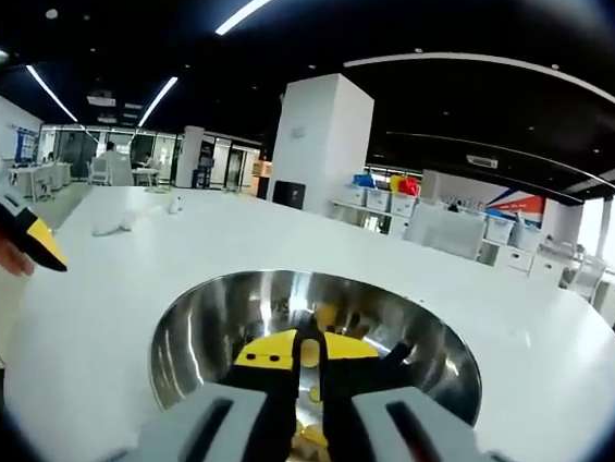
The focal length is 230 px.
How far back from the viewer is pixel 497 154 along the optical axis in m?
3.887

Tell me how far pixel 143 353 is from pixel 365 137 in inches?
147.44

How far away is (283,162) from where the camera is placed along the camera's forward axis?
10.837 ft

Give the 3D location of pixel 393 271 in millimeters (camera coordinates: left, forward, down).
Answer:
(-215, 542, 103)

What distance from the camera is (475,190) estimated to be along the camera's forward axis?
6.287m

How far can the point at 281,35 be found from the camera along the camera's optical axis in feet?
6.834

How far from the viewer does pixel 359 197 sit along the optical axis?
2644 mm

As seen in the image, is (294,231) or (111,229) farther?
(294,231)

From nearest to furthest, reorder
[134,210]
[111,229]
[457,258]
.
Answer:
[111,229] → [134,210] → [457,258]

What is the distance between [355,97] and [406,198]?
1874mm

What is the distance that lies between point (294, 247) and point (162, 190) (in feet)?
3.926

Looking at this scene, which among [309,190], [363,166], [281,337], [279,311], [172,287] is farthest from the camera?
[363,166]

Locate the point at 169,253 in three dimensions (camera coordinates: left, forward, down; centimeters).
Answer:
(28.4, 40.9, 4.8)

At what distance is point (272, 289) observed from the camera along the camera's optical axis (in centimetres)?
19.2

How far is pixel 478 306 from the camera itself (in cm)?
37.3

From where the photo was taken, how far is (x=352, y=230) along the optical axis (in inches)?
40.17

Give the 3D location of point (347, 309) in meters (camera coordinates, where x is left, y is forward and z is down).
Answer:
(-0.036, 0.193, 0.070)

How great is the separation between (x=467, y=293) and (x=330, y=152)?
8.822 feet

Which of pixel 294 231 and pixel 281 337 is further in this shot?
pixel 294 231

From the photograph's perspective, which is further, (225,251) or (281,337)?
(225,251)

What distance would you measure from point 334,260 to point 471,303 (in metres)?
0.348

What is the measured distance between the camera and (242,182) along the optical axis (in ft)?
18.412

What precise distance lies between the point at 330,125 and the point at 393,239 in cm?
226.4
